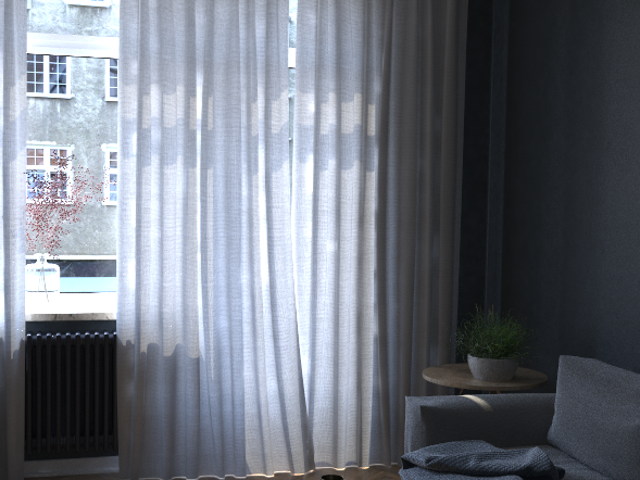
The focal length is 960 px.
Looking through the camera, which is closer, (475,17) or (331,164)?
(331,164)

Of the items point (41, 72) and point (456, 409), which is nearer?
point (456, 409)

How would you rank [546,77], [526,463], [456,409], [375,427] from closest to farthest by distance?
[526,463] → [456,409] → [546,77] → [375,427]

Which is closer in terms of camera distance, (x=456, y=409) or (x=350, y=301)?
(x=456, y=409)

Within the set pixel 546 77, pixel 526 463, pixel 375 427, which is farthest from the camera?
pixel 375 427

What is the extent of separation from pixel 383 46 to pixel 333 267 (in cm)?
119

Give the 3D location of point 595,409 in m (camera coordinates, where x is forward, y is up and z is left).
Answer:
(3.63, -0.64, -1.04)

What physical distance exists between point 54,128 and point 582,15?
2.71m

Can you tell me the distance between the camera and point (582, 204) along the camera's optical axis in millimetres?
4466

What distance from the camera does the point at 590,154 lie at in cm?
440

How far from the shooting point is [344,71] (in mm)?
4985

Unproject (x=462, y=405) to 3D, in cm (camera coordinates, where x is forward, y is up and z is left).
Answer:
(405, -70, -60)

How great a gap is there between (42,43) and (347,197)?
1757 millimetres

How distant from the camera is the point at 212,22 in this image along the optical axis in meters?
4.80

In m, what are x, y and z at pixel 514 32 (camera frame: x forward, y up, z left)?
(5.16, 1.11, -1.04)

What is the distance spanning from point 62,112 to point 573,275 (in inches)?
107

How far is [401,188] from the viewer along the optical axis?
16.9 ft

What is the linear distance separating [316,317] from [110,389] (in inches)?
44.4

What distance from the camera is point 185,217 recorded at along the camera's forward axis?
483 centimetres

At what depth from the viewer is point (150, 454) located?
192 inches

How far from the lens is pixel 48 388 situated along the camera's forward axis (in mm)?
4746

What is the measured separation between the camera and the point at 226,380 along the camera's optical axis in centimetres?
494

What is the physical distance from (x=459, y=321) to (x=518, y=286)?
499 millimetres
